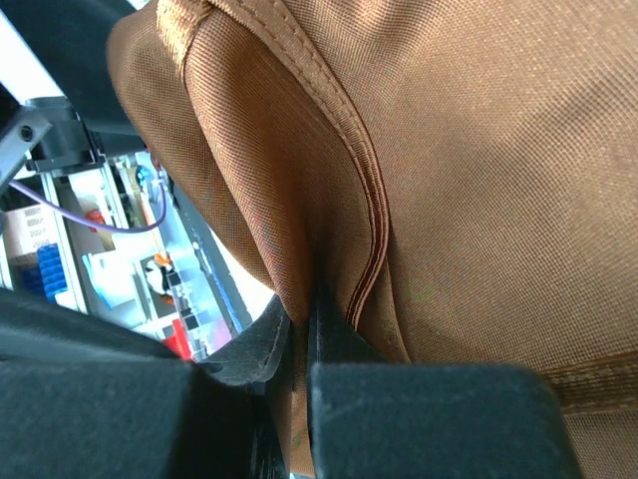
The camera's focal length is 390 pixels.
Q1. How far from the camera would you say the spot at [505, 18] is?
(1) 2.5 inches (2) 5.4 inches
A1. (1)

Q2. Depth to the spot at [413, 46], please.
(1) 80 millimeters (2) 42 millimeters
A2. (1)

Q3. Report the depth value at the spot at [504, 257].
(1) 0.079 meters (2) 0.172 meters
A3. (1)

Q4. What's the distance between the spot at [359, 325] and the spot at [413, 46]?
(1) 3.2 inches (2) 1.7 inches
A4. (1)

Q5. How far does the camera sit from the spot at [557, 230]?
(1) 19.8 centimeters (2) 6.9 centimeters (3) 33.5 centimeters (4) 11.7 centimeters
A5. (2)

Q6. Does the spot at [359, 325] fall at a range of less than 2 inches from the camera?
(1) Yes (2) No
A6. (2)

